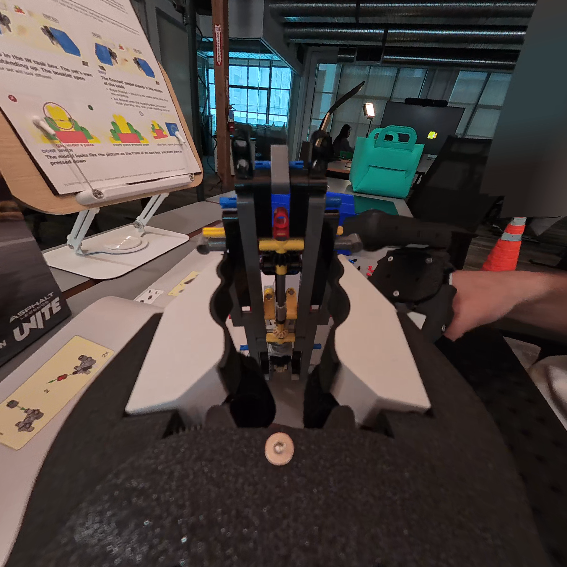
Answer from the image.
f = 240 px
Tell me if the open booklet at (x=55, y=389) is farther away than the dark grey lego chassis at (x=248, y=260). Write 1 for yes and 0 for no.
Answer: 1
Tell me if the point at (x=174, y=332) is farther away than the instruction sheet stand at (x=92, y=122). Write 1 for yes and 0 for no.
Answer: 0
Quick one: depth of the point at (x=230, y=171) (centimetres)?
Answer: Close to 428.8 centimetres.
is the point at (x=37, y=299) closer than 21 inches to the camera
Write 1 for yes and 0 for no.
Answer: 1
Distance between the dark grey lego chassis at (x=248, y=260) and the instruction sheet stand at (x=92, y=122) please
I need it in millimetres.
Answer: Somewhere around 386 millimetres.
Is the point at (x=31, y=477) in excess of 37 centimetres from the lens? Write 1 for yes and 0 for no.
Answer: 0
